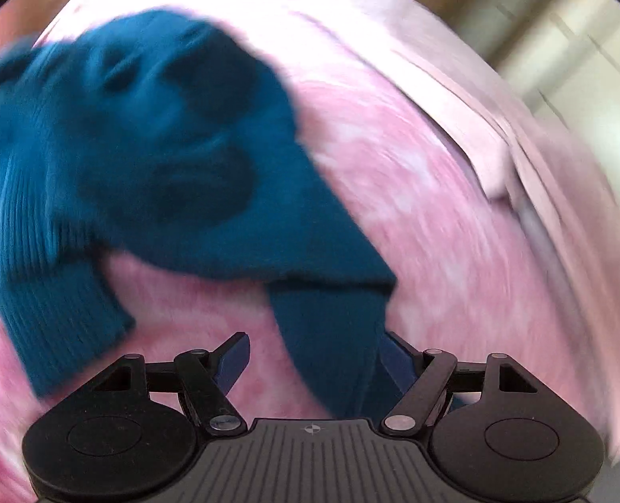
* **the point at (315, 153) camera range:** 0.35 m
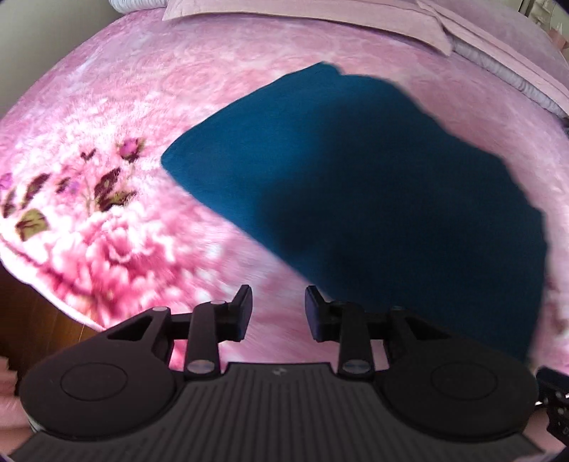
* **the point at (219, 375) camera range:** 0.06 m
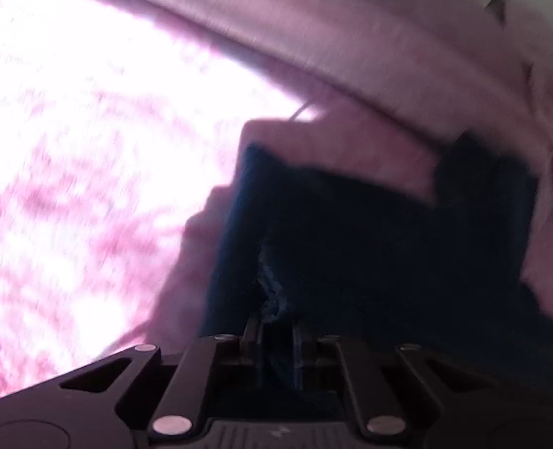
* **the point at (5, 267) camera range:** 0.17 m
